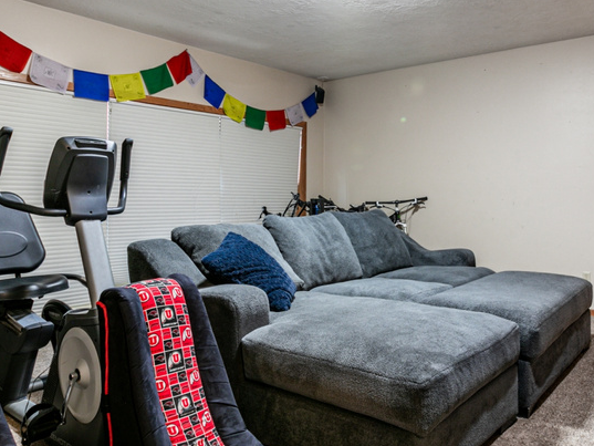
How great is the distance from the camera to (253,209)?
223 inches

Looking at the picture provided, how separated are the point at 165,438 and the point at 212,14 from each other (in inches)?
136

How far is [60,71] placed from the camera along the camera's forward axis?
168 inches

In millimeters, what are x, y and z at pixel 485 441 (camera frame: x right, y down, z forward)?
(771, 891, 2089)

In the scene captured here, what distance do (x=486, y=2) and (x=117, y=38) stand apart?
2939 mm

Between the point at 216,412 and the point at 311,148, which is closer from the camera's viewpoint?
the point at 216,412

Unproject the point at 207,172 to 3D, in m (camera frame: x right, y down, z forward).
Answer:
(-0.83, -0.48, 5.24)

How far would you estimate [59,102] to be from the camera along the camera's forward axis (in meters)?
4.31

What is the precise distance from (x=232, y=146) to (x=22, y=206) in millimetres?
3418

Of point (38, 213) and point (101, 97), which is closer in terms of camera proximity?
point (38, 213)

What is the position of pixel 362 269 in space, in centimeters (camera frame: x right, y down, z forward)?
(47, 33, 373)

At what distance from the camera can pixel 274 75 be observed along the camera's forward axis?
5881mm

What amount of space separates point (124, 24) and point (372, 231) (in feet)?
8.61

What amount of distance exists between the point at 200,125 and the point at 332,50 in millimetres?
1428

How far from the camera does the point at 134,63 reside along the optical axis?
15.5 feet

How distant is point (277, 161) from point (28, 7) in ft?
8.53

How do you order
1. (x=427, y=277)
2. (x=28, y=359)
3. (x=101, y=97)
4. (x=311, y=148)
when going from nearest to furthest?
1. (x=28, y=359)
2. (x=427, y=277)
3. (x=101, y=97)
4. (x=311, y=148)

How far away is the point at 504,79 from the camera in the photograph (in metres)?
4.88

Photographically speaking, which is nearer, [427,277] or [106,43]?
[427,277]

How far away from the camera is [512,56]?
4.83 meters

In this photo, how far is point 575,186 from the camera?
4.47 metres

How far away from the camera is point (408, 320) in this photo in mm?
2169

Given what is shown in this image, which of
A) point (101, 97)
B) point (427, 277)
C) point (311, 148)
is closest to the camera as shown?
point (427, 277)
